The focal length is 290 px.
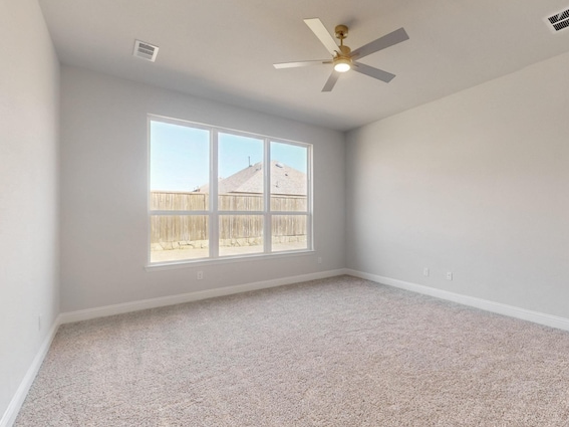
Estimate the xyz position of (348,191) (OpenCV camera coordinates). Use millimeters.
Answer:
(1247, -427, 5626)

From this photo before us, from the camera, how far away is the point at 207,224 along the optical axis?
170 inches

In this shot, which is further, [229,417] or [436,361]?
[436,361]

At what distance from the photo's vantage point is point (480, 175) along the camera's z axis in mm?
3632

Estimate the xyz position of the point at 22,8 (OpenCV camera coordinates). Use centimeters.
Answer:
(-174, -136, 203)

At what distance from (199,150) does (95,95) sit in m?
1.31

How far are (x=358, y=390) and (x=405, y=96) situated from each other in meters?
3.65

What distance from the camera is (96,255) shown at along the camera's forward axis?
11.4ft

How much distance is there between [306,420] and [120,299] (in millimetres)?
2831

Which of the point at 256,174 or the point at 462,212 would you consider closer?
the point at 462,212

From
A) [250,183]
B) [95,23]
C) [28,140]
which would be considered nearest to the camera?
[28,140]

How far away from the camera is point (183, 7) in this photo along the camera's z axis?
7.80 ft

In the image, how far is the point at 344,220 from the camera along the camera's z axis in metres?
5.68

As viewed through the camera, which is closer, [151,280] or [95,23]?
[95,23]

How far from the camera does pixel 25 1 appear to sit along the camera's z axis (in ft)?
6.88

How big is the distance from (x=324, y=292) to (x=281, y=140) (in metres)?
2.59

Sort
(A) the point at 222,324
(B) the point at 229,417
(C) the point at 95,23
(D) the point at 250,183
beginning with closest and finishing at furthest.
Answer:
(B) the point at 229,417 → (C) the point at 95,23 → (A) the point at 222,324 → (D) the point at 250,183

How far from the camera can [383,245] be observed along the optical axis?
193 inches

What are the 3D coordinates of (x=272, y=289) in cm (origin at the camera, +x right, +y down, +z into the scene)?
(-18, 118, 457)

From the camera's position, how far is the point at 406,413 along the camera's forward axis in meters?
1.72

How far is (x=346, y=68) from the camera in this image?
8.46ft

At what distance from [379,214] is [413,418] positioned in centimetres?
363

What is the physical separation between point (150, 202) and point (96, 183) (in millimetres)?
610
